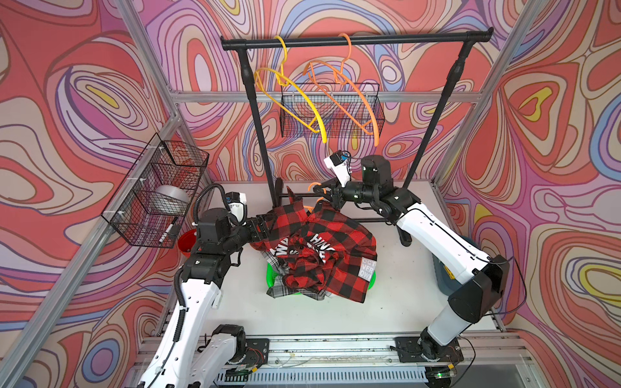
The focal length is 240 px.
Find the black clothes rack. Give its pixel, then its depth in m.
(463, 38), 0.599 m
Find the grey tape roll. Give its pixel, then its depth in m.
(174, 199), 0.713 m
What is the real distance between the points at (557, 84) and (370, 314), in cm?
86.9
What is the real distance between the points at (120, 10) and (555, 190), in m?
1.331
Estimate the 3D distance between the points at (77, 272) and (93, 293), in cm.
10.3
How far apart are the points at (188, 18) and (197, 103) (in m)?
0.279
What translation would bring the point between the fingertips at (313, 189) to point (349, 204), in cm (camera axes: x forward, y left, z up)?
-4.6, -9.9, -4.6
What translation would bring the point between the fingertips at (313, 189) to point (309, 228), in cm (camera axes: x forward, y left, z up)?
4.9, 1.5, -12.3
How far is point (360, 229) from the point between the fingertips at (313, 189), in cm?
18.5
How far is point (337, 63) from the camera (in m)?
0.863
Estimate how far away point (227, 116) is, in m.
0.987
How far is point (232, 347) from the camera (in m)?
0.623
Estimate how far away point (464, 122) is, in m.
0.998
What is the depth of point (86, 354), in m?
0.578
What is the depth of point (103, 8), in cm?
64.1
